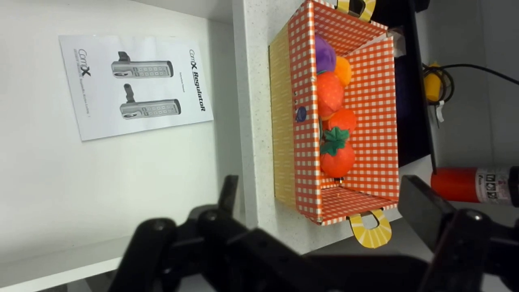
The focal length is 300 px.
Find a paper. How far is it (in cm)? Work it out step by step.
Position in the image: (138, 83)
Edges: (70, 88), (203, 67)
Span in pixels = √((203 - 70)² + (88 - 67)²) = 135 px
Actual span ≈ 20.3 cm
Distance = focal length · actual span / span in pixels = 300 · 20.3 / 135 = 45.1 cm
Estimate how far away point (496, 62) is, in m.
0.640
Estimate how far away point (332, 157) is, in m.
0.430
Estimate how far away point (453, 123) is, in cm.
71.5
